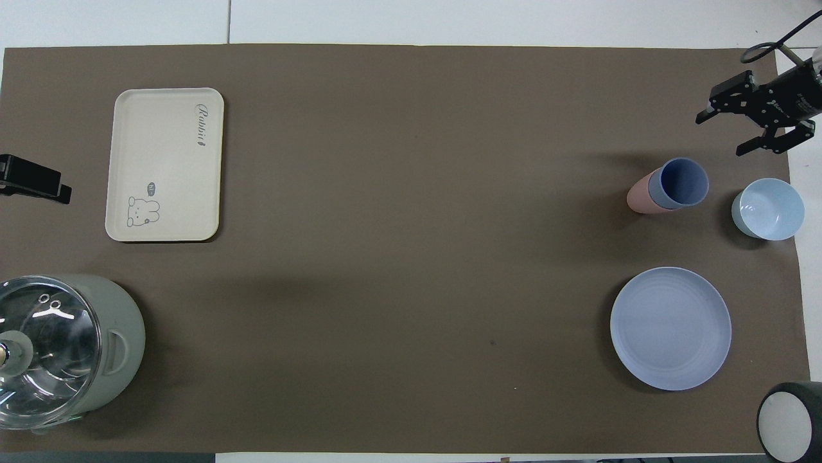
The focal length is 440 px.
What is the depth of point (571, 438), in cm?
81.6
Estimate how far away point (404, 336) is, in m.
0.839
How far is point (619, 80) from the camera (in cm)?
89.2
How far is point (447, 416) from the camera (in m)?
0.817
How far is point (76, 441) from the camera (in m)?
0.812
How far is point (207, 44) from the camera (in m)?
0.901
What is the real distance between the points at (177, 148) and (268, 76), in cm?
23.0
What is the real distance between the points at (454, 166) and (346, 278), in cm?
30.5
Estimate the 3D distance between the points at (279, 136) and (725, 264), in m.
0.909
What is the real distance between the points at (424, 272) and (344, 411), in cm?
29.9
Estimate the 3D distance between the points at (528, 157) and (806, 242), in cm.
55.8
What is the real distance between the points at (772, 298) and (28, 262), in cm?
143.2
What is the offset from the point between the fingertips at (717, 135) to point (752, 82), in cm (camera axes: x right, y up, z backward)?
-2.3, 5.3, 10.5
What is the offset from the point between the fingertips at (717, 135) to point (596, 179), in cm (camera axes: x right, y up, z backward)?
-14.5, -5.6, -13.9
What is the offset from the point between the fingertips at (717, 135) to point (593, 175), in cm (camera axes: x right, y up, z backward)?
-14.9, -5.0, -13.9
